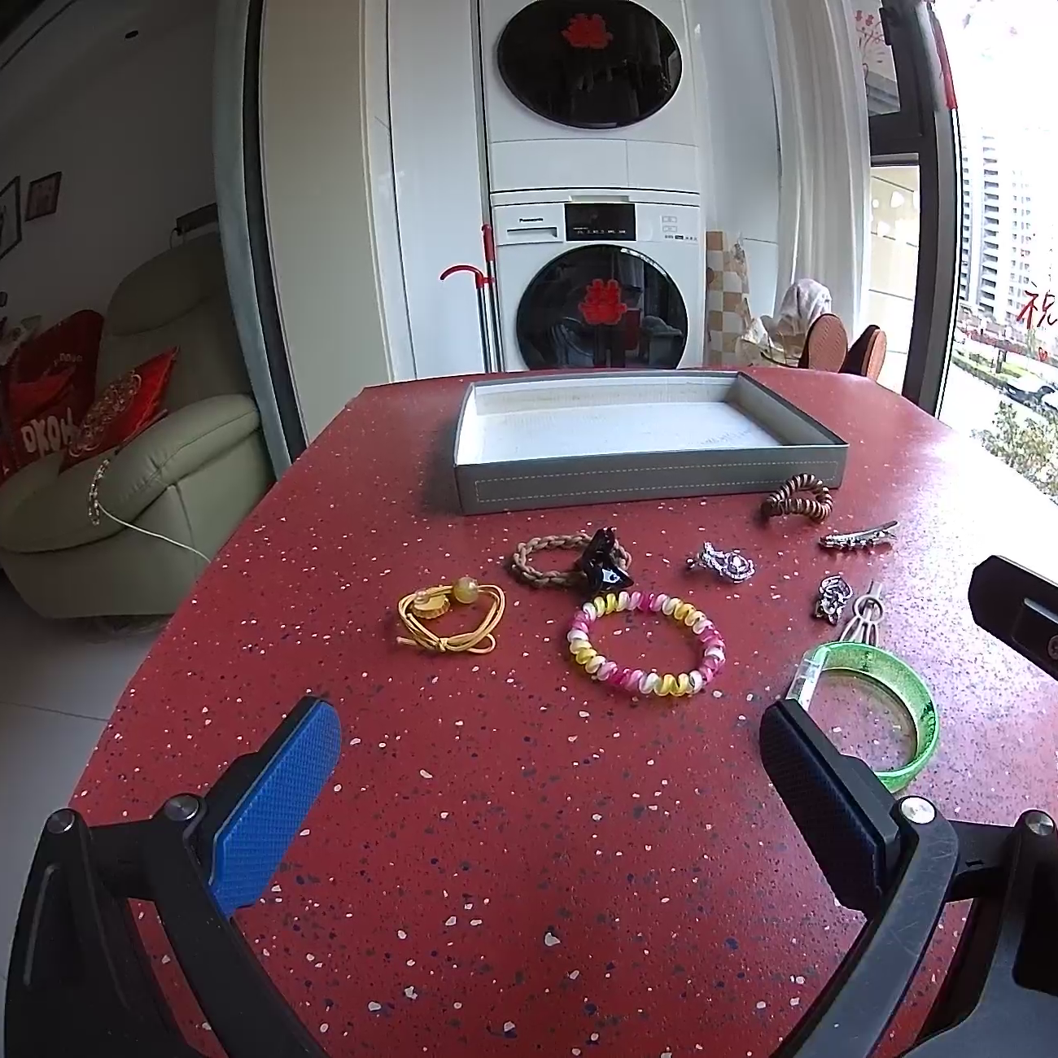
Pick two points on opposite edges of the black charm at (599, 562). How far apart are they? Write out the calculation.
Physical size ≈ 2.7 cm
Edges: (591, 541), (611, 591)
Apparent size = √((611 - 591)² + (591 - 541)²) = 54 px
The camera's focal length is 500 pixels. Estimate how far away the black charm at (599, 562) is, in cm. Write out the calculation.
Depth = focal length · physical size / apparent size = 500 · 2.7 / 54 = 25.0 cm
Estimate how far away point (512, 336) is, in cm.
135.4
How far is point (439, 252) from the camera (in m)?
1.22
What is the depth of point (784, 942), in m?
0.11
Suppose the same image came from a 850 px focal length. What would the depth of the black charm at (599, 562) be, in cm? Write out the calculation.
Depth = focal length · physical size / apparent size = 850 · 2.7 / 54 = 42.5 cm
